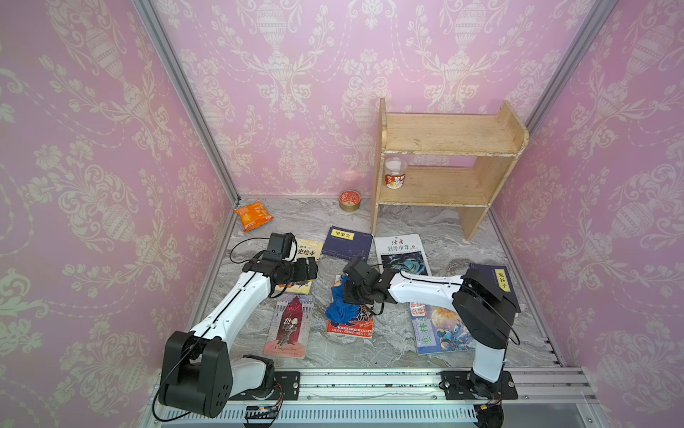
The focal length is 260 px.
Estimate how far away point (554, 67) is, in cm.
83.9
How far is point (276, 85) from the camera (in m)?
0.892
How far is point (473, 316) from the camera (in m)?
0.473
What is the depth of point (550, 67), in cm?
83.8
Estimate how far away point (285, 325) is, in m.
0.857
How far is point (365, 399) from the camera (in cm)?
72.7
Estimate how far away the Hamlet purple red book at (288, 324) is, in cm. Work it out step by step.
Real size ≈ 19.7 cm
Opposite edges: (284, 356), (292, 293)
Apparent size = √((292 − 284)² + (356 − 293)²) = 64 px
Distance = focal length × real size / apparent size = 260 × 19.7 / 64 = 80.0 cm
